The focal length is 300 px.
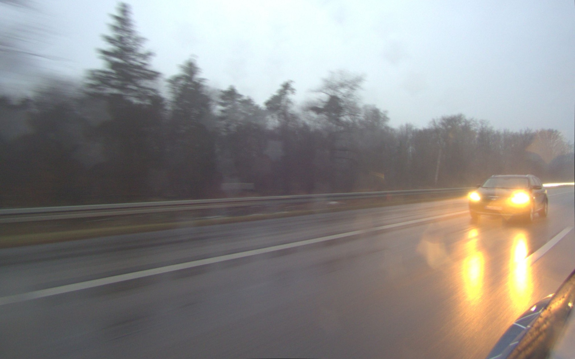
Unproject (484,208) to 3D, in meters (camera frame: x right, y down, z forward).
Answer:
(7.26, 1.11, 10.77)

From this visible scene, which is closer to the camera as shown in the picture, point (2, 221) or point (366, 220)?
point (2, 221)

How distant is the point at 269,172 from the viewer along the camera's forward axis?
40470 millimetres

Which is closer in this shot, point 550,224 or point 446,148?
point 550,224

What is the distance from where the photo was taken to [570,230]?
856 centimetres

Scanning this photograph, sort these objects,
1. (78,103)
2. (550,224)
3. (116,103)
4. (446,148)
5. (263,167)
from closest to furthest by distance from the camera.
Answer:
(550,224) → (116,103) → (78,103) → (263,167) → (446,148)

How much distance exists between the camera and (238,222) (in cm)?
1008

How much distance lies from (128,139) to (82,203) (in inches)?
400

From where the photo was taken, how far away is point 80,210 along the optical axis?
773 centimetres

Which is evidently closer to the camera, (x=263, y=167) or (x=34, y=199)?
(x=34, y=199)

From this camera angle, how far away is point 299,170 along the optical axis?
41.1 meters

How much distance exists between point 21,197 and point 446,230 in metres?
11.0

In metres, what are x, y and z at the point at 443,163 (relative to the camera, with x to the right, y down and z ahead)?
(41.91, -3.23, 78.00)

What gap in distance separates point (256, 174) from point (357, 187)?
13773mm

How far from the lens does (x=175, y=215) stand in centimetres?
1990

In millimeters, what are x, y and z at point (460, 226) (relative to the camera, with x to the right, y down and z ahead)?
(5476, 1498, 9193)

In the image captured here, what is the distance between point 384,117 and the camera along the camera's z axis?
69645 millimetres

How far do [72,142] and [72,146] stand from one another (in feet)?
0.86

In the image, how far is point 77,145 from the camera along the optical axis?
24140mm

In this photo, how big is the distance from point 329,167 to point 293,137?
6.40 m

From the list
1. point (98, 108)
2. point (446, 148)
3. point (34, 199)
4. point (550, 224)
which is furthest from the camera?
point (446, 148)

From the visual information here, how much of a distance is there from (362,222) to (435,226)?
2.22 m

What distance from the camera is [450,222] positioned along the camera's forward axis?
32.8ft
